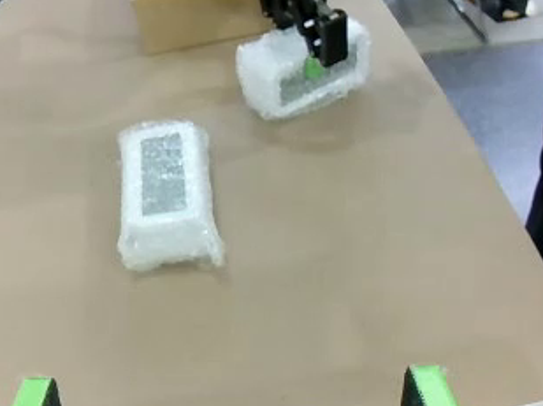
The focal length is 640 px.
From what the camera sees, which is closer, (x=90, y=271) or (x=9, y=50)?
(x=90, y=271)

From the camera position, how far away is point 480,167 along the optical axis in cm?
64.6

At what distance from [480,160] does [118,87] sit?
448mm

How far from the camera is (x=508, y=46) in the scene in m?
2.39

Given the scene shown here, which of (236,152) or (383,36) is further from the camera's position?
(383,36)

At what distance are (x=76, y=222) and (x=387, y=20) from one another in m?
0.50

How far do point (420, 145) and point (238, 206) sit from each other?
8.25 inches

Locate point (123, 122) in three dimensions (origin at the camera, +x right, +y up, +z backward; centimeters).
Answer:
(-17.4, 9.6, -74.0)

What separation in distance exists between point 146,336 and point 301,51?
33.4 centimetres

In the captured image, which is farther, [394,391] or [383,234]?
[383,234]

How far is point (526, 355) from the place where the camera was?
1.621 ft

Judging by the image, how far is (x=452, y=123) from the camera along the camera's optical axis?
2.285ft

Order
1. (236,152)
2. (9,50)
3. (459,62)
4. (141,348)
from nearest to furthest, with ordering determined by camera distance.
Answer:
(141,348) → (236,152) → (9,50) → (459,62)

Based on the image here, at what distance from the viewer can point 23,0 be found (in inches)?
39.10

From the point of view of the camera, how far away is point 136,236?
21.59 inches

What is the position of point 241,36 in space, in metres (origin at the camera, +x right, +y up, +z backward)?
(-0.039, 0.225, -0.845)

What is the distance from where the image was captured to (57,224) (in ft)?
2.08

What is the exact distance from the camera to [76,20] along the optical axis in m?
0.93

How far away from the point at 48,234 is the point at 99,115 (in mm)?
189

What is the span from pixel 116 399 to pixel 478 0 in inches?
98.76

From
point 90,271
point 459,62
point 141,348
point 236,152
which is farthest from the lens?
point 459,62

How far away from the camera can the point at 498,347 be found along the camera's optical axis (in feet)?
1.65

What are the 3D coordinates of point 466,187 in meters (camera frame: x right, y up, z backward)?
(0.197, 0.016, -0.629)
